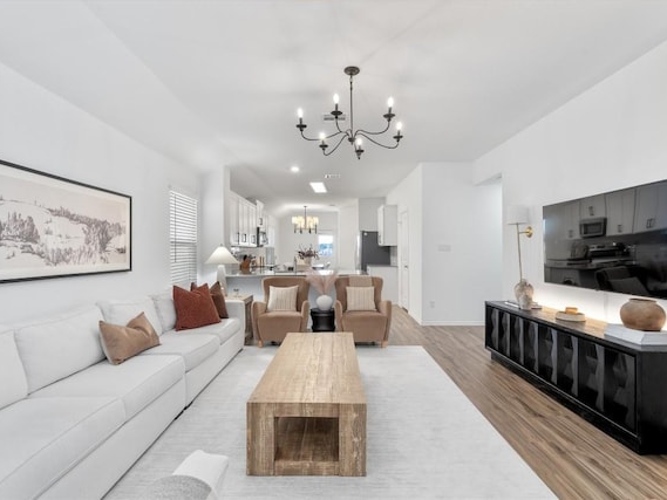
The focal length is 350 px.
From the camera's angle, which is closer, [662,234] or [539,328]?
[662,234]

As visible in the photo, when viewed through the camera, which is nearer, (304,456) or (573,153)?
(304,456)

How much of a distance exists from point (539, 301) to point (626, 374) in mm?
1753

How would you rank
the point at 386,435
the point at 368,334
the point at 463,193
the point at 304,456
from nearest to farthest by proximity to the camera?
1. the point at 304,456
2. the point at 386,435
3. the point at 368,334
4. the point at 463,193

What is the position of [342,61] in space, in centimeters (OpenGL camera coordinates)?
(7, 145, -272)

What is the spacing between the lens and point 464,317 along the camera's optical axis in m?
5.93

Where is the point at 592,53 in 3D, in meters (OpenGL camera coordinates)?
(1.95, 1.48, -2.67)

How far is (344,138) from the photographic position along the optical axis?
445 centimetres

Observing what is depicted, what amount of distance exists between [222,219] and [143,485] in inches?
170

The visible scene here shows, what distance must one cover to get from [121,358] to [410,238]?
5310mm

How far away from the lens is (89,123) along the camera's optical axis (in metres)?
3.13

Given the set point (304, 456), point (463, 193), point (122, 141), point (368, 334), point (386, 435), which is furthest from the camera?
point (463, 193)

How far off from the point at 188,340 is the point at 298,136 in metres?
2.74

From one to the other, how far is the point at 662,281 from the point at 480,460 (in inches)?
68.6

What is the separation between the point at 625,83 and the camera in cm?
288

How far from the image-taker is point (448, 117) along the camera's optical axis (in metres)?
3.93

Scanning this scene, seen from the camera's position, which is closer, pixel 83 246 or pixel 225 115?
pixel 83 246

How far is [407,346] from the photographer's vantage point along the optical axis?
4736mm

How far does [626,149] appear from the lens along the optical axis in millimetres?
2870

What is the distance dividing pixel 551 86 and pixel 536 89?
12 cm

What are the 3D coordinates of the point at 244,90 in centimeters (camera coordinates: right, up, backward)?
(-81, 145, -320)

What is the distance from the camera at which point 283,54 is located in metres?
2.63

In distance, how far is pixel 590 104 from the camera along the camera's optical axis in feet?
10.7
